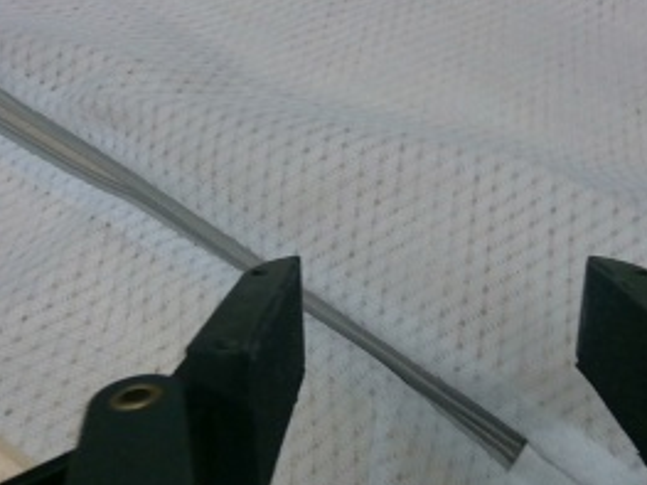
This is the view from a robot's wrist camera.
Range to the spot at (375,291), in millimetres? Depth: 178 millimetres.
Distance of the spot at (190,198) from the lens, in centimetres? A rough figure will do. The camera is 20 centimetres from the spot at (190,198).
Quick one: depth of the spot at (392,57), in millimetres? Somewhere near 234 millimetres.
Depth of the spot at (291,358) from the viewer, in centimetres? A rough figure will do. Close to 9 centimetres.
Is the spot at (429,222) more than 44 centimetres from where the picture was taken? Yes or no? no
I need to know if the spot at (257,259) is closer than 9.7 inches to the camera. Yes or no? yes
